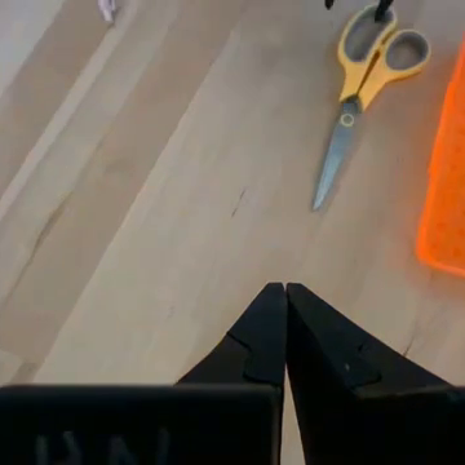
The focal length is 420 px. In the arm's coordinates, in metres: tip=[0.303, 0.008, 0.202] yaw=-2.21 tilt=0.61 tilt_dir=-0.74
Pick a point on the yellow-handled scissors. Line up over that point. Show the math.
Yellow-handled scissors: at (382, 52)
Going straight down, the gripper lands at: (240, 333)
Offset right in the picture ≈ 0.123 m
Offset up in the picture ≈ 0.235 m
Picture right, in the arm's axes = (cos(yaw), sin(yaw)) = (cos(-2.21), sin(-2.21)) = (-0.597, -0.803)
Picture up, in the arm's axes = (-sin(yaw), cos(yaw)) = (0.803, -0.597)
Move = offset right × picture right + offset up × picture up = 0.123 × (-0.597, -0.803) + 0.235 × (0.803, -0.597) = (0.115, -0.239) m
New position = tip + move = (0.303, 0.008) + (0.115, -0.239) = (0.418, -0.231) m
Distance to move = √(0.115² + (-0.239)²) = 0.265 m
Lined up before the move (within 0.02 m)? 0.265 ≥ 0.02, so no
